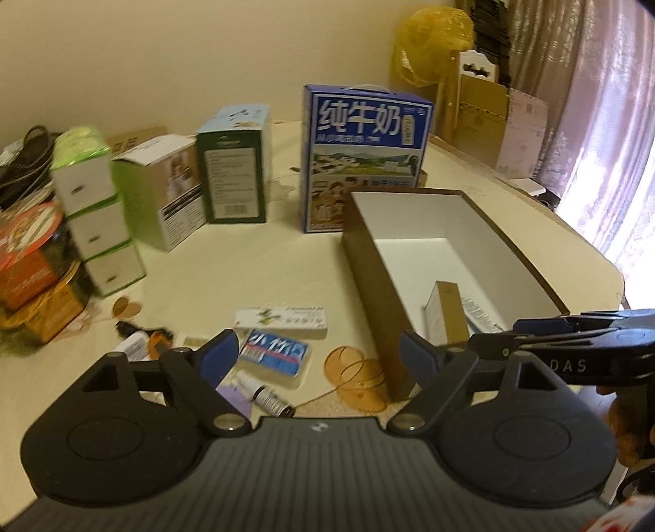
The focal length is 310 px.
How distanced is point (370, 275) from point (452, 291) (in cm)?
12.6

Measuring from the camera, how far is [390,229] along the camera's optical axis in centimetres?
59.2

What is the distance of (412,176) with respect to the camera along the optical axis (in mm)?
566

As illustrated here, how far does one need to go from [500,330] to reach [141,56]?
130.5 cm

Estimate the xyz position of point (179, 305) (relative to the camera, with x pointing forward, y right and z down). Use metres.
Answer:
(0.445, -0.221, 0.072)

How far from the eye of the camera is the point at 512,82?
1.40m

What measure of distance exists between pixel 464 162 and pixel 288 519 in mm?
1243

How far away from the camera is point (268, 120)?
63.5 centimetres

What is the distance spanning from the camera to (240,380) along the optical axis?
34.1 cm

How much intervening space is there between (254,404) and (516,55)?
85.69 inches

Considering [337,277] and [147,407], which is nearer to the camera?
[147,407]

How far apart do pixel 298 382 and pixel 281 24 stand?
1.25 meters

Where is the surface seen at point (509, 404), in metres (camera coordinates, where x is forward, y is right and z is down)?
(0.058, 0.047, 0.036)

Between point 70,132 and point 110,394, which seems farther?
point 70,132

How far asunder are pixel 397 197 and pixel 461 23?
120.0 cm

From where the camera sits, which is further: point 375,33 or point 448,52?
point 375,33

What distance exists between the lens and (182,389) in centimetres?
7.1

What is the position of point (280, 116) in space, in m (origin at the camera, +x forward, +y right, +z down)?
(1.216, -0.168, -0.622)

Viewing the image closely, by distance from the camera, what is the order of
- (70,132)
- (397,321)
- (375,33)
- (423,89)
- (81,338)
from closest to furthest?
(397,321) < (81,338) < (70,132) < (375,33) < (423,89)

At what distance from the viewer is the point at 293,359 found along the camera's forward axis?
353 mm

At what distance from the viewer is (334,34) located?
41.76 inches

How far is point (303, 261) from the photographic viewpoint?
54.4 centimetres

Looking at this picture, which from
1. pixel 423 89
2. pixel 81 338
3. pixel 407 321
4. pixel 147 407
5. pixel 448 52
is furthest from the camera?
pixel 423 89
